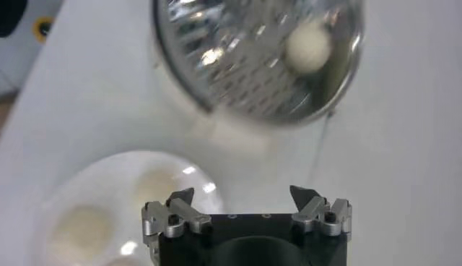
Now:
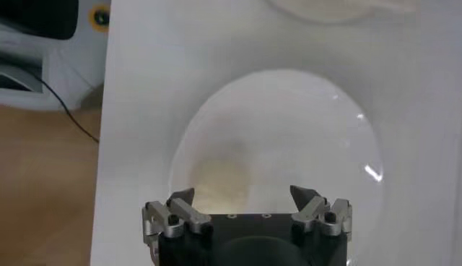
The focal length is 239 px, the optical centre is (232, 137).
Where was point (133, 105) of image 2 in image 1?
[27, 152]
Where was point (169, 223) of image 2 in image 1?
on the gripper
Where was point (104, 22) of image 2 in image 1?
[45, 33]
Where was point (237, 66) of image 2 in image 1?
[129, 139]
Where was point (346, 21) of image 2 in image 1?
[227, 123]
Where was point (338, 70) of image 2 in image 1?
[211, 157]
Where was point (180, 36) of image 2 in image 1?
[87, 106]
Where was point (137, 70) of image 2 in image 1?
[40, 125]
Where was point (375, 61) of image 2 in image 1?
[243, 156]
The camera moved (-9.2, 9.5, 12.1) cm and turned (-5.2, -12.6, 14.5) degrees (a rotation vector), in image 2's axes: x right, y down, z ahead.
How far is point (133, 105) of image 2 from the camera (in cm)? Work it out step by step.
Match in image 1: (27, 152)
Lens distortion: small
With the camera's turn undone = (27, 152) rotated by (5.2, 12.6, -14.5) degrees = (112, 167)
Parallax in y = 167 - 105 = 62 px
Pixels from centre = 167 - 137 = 30 px
Depth = (focal length × move down - pixels from centre × move ahead) / parallax = (239 × 9.5 - 30 × 12.1) / 62 = (2270.5 - 363) / 62 = 1907.5 / 62 = 30.8 cm
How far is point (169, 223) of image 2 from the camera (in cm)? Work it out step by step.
Match in image 1: it moves with the camera, so can't triangulate
Estimated depth ≈ 14.8 cm
